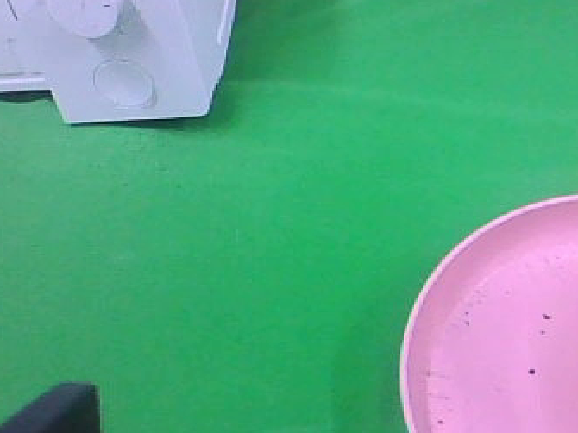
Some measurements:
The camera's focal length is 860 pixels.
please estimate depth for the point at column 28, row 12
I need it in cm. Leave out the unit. 48.6
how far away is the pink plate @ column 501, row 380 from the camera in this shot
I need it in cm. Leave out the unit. 39.5
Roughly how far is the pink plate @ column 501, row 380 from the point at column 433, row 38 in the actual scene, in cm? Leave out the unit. 26.7
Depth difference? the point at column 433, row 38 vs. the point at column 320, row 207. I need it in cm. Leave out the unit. 8.6
